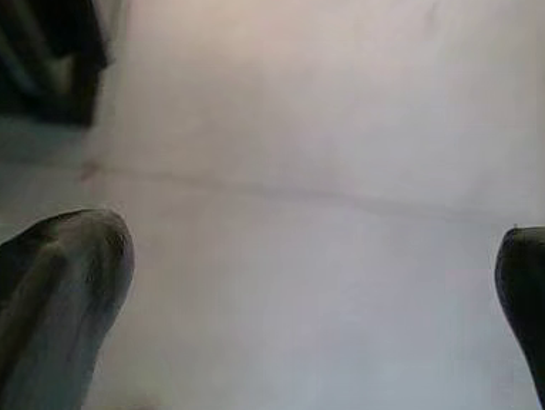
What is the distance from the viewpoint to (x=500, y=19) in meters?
0.838

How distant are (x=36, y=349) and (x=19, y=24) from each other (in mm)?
517

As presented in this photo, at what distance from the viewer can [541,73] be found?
831 millimetres

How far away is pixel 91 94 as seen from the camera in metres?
0.702

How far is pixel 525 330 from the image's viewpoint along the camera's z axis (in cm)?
9.4

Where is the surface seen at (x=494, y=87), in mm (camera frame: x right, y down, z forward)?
(312, -165, 812)

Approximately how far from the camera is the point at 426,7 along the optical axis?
82.1cm

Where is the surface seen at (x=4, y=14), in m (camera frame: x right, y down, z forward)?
(-0.230, -0.163, 0.487)

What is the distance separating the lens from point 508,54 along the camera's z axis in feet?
2.718

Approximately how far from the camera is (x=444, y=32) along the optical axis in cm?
81.8

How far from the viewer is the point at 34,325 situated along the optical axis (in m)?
0.064

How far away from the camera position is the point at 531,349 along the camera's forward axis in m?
0.093

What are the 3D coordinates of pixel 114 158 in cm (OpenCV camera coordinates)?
(-19.3, -5.7, 70.2)
